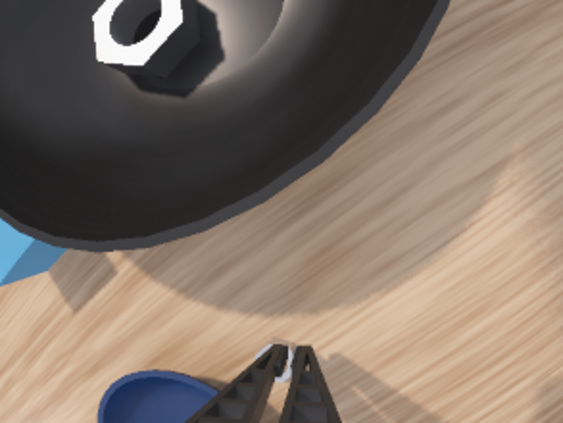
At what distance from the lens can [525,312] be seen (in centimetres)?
14.2

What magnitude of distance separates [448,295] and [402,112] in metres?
0.076

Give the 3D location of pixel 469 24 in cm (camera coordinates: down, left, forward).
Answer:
(-8.1, -7.4, 14.0)

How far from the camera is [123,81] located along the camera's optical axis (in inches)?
6.37

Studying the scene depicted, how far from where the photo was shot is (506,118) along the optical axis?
140mm

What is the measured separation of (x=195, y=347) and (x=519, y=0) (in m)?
0.211

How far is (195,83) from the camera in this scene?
0.157 m

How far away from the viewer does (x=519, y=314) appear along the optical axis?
142 millimetres

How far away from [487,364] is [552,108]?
11.6 centimetres

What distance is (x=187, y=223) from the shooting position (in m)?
0.098

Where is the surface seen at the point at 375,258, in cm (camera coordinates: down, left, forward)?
(1.8, -3.7, 15.2)

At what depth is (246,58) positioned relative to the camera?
0.502 feet

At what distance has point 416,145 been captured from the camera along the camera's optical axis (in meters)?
0.147
